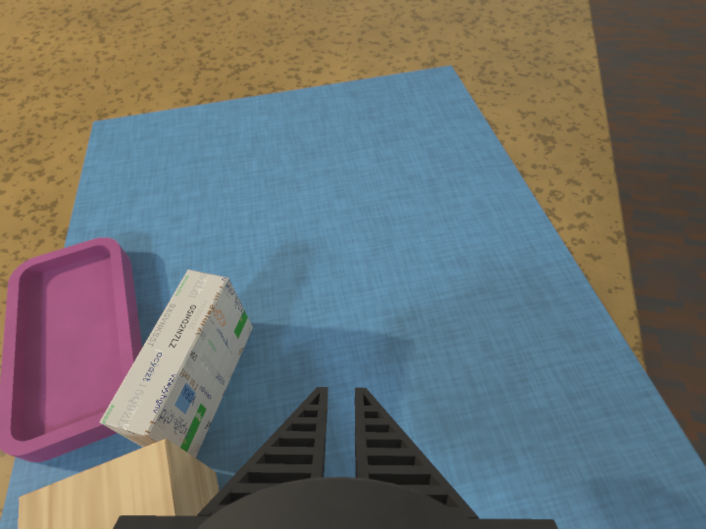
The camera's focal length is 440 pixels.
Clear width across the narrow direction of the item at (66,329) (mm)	49 mm
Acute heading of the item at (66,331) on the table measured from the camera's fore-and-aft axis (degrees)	19°
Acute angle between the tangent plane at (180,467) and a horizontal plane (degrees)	90°
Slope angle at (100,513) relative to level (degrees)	0°
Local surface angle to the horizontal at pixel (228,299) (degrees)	90°
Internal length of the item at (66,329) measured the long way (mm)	104 mm
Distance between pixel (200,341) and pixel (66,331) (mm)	102 mm
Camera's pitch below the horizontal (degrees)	54°
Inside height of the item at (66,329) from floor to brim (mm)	8 mm
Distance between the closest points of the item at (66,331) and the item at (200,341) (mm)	14 mm
